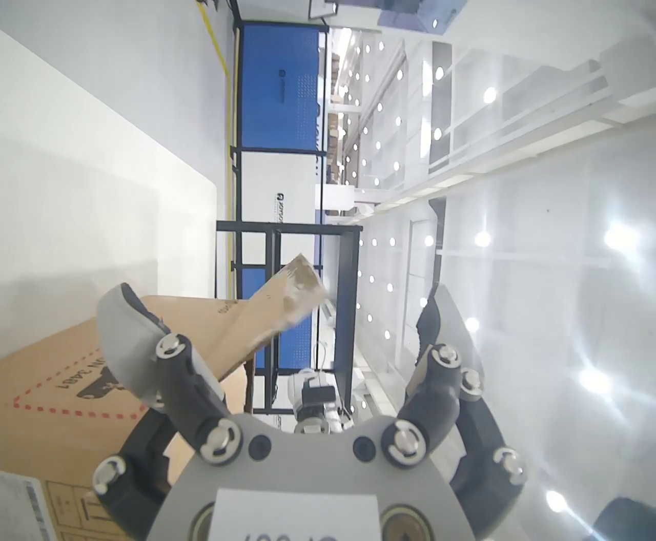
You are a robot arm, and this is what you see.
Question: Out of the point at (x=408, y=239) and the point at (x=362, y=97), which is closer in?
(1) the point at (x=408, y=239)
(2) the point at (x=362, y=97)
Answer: (2)

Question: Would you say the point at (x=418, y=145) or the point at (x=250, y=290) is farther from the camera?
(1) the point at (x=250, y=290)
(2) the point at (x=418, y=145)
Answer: (2)

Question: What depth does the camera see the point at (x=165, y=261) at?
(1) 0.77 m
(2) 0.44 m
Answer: (2)

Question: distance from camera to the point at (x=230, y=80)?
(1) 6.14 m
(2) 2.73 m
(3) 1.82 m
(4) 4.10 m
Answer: (2)

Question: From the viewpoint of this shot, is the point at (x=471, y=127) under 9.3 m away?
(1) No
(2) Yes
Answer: (2)

